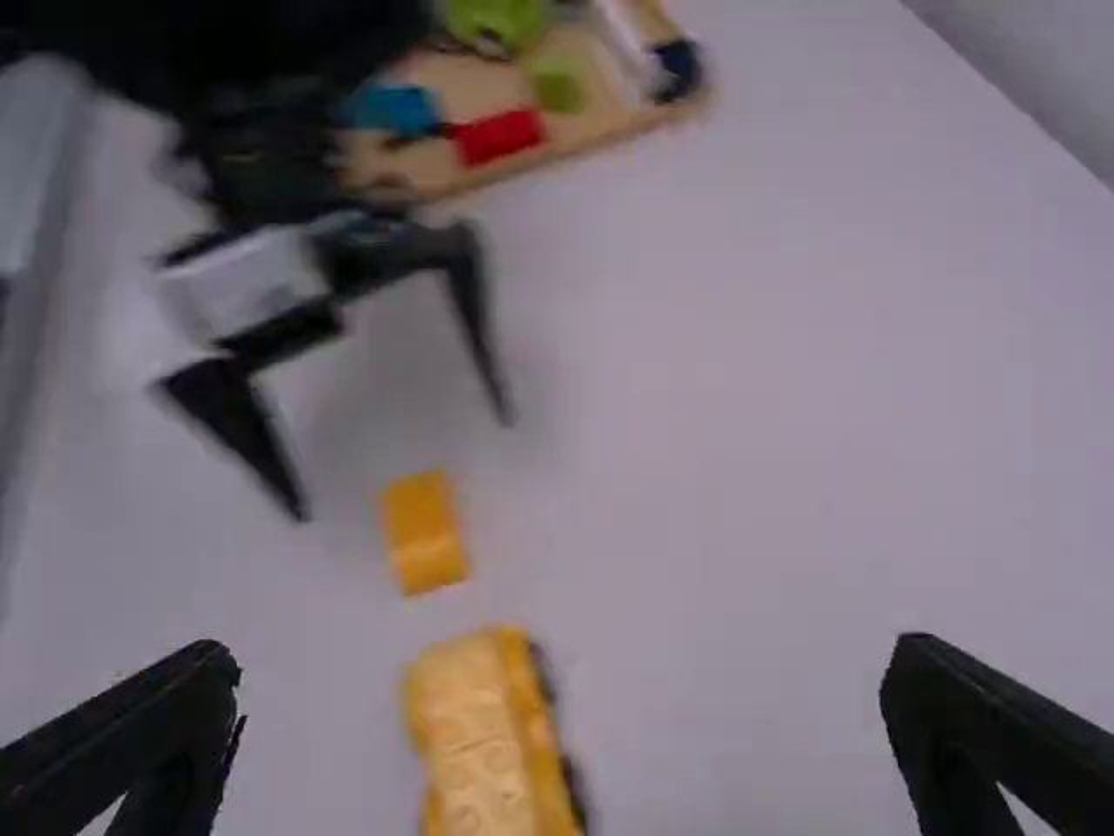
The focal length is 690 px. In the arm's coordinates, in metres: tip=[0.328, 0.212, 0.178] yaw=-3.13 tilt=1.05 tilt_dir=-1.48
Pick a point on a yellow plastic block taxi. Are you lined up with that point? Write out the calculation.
Yellow plastic block taxi: pixel (477, 688)
Where the gripper would land, going straight down: (639, 808)
Gap right in the image ≈ -0.060 m
Gap up in the image ≈ 0.040 m
Image right, in the arm's axes = (cos(yaw), sin(yaw)) = (cos(-3.13), sin(-3.13)) = (-1.000, -0.012)
Image up, in the arm's axes = (-sin(yaw), cos(yaw)) = (0.012, -1.000)
Move = gap right * image right + gap up * image up = -0.060 * (-1.000, -0.012) + 0.040 * (0.012, -1.000) = (0.060, -0.039) m
New position = tip + move = (0.328, 0.212) + (0.060, -0.039) = (0.388, 0.173) m
Distance to move = sqrt(0.060^2 + (-0.039)^2) = 0.072 m
Lined up (within 0.02 m)? 0.072 >= 0.02, so no
